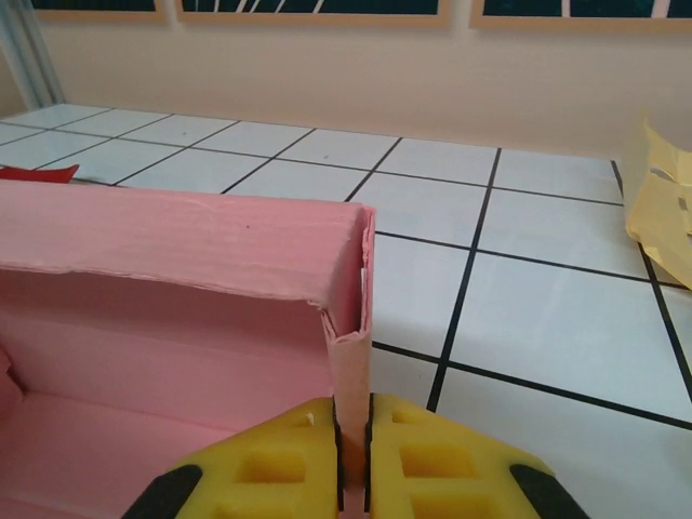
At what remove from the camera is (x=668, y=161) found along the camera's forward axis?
1.047 feet

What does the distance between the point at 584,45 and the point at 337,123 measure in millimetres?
260

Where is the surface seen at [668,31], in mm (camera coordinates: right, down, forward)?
(273, -196, 359)

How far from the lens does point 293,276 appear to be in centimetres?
7.4

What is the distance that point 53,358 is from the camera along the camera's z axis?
6.34 inches

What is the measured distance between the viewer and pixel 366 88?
18.74 inches

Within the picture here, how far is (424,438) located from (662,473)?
0.131m

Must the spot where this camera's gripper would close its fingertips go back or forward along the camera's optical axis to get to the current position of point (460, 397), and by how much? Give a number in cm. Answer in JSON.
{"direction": "forward", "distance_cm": 8.2}

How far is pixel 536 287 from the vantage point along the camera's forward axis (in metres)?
0.235

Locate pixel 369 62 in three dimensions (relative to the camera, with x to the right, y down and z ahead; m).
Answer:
(0.026, -0.219, 0.461)

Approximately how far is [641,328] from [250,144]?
37.3cm

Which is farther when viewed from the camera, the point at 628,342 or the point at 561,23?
the point at 561,23

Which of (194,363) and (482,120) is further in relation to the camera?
(482,120)

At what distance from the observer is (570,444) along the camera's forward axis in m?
0.156

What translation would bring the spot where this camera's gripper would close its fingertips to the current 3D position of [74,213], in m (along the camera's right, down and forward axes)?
(-0.067, -0.046, 0.008)

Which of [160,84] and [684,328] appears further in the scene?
[160,84]

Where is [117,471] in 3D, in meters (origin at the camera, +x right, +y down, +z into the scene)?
(-0.083, 0.075, 0.153)

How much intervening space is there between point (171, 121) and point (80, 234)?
0.482m

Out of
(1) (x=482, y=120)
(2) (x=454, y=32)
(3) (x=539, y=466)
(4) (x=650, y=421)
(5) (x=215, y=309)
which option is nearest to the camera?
(3) (x=539, y=466)

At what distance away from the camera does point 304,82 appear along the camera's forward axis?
500 mm

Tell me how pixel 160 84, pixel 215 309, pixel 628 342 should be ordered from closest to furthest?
1. pixel 215 309
2. pixel 628 342
3. pixel 160 84

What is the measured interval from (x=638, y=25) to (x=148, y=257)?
0.453m

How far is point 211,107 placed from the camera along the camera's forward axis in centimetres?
56.3

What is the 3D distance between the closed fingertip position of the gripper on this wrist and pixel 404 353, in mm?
106

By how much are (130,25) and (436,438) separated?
652 millimetres

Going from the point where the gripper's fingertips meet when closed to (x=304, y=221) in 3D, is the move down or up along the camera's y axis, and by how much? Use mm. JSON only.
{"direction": "up", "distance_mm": 44}

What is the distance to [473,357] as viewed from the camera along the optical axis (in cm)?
19.4
